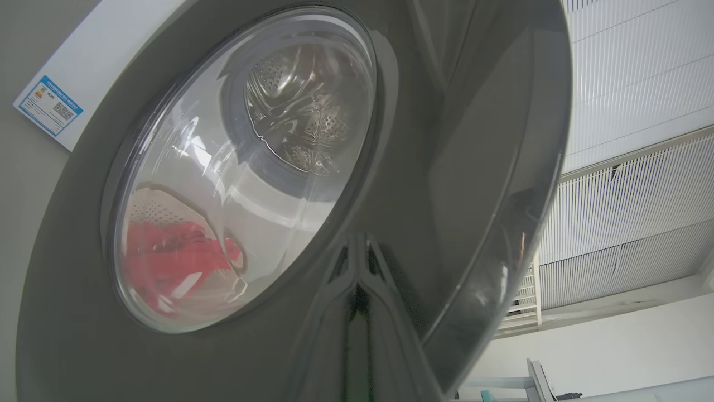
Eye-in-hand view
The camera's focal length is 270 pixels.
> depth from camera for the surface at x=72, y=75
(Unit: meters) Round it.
0.39 meters
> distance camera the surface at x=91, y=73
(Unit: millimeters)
392 millimeters
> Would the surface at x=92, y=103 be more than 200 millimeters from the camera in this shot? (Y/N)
Y
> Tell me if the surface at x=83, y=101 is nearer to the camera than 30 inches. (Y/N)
Y
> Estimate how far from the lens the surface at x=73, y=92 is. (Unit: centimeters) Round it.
41 centimeters
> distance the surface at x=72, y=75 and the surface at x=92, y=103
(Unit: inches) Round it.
2 inches
